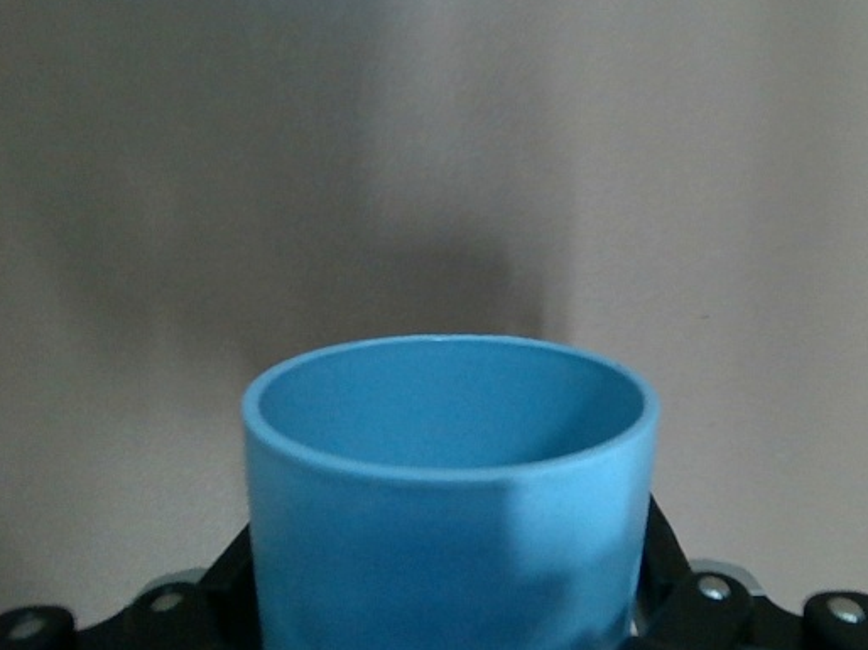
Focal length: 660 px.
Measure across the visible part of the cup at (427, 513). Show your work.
Physical size ≈ 6.8 cm
Endpoints: (250, 513), (645, 513)
Size in the image = 645 - 250 = 395 px
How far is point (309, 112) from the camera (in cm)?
19.1
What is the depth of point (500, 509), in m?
0.10
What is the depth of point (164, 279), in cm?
18.5
